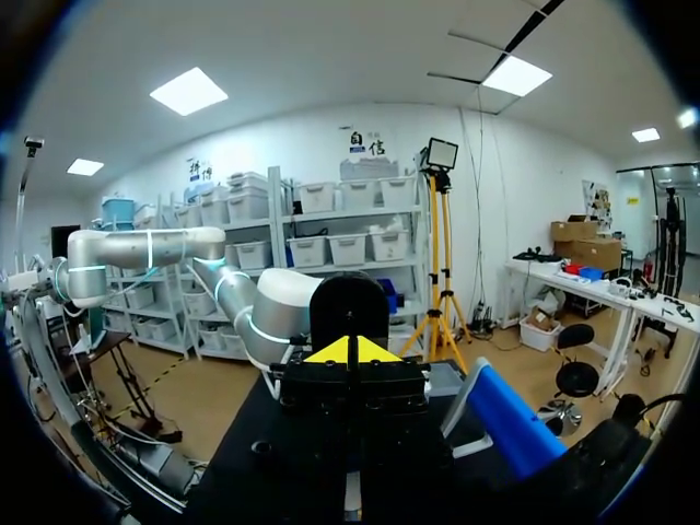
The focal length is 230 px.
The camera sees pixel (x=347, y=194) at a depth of 1.77 m.
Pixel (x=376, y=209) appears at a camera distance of 1.73 m.
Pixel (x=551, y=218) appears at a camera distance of 2.30 m.
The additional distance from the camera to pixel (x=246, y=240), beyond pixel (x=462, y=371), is 1.59 m.
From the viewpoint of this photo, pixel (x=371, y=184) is 1.75 m away.
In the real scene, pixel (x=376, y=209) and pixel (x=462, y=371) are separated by 1.35 m, point to point.
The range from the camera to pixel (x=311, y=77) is 1.59 m.
